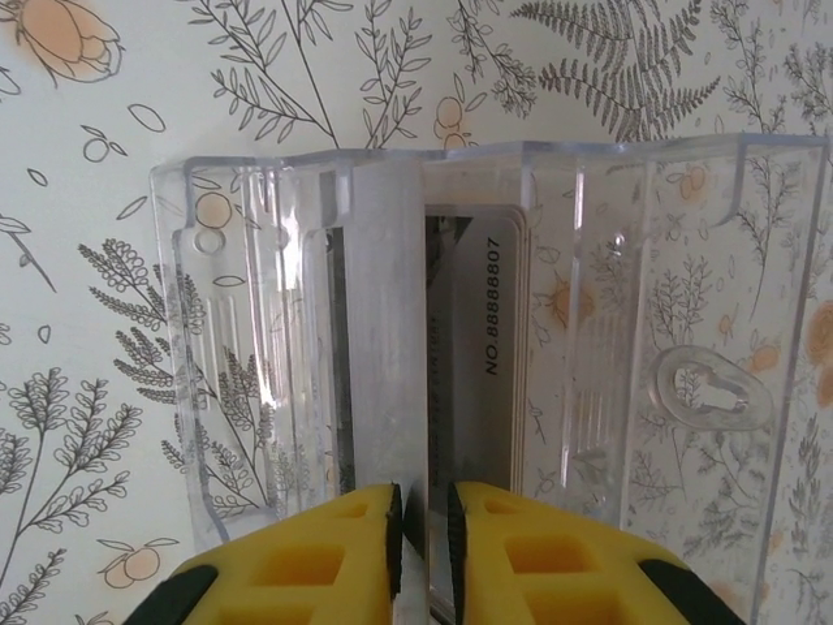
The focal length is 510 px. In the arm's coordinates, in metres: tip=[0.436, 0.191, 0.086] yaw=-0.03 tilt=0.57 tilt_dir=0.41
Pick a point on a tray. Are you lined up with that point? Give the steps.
Tray: pixel (234, 261)
Spot straight below the gripper: (426, 505)
Gap right in the image ≈ -0.018 m
Gap up in the image ≈ 0.040 m
Image right, in the arm's axes = (cos(yaw), sin(yaw)) = (cos(-0.03), sin(-0.03)) = (1.000, -0.030)
Image up, in the arm's axes = (-sin(yaw), cos(yaw)) = (0.030, 1.000)
Move = gap right * image right + gap up * image up = -0.018 * (1.000, -0.030) + 0.040 * (0.030, 1.000) = (-0.017, 0.041) m
Target = tip + move = (0.436, 0.191) + (-0.017, 0.041) = (0.419, 0.232) m
Distance to move = sqrt((-0.017)^2 + 0.041^2) = 0.044 m
Lined up (within 0.02 m)? 0.044 >= 0.02, so no
